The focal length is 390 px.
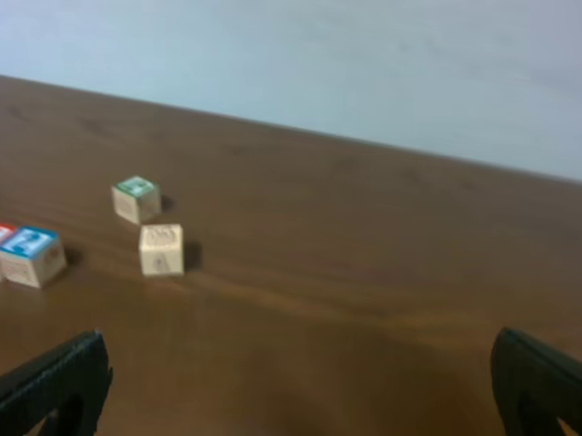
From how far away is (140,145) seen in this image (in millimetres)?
482

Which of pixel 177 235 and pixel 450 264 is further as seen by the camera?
pixel 450 264

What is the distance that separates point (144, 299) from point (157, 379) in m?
0.068

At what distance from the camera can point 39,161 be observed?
0.426 meters

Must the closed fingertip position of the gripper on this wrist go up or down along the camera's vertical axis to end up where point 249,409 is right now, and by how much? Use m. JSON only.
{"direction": "down", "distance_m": 0.081}

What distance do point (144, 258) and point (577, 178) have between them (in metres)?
0.613

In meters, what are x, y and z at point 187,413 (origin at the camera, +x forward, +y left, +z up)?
(0.229, 0.060, -0.114)

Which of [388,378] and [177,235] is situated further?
[177,235]

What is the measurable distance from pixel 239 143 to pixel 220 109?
0.123 metres

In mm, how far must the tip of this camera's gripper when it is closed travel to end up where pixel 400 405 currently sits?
189

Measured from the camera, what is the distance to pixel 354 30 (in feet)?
1.718

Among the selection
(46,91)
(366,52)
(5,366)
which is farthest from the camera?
(46,91)

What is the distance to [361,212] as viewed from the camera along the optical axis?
16.58 inches

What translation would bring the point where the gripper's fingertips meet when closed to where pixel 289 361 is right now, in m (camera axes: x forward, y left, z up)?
(0.170, 0.002, -0.062)

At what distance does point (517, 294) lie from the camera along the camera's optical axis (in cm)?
34.5

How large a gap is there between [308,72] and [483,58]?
0.769 ft

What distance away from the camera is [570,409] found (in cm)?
6.9

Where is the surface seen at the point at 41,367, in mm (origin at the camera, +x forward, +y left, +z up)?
(74, 47, -28)

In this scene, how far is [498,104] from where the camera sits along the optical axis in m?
0.542

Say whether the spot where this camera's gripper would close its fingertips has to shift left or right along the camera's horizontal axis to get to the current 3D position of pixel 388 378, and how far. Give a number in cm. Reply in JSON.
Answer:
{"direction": "right", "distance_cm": 6.5}

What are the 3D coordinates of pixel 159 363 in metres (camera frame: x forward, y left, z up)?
(0.252, 0.084, -0.094)

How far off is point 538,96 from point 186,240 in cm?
50.2

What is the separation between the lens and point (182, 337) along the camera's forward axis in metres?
0.270

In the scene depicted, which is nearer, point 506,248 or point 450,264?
point 450,264

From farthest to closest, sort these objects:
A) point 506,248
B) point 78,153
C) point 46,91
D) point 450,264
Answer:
point 46,91 > point 78,153 > point 506,248 > point 450,264

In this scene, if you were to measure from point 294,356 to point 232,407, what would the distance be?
0.176 feet

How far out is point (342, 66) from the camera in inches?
21.58
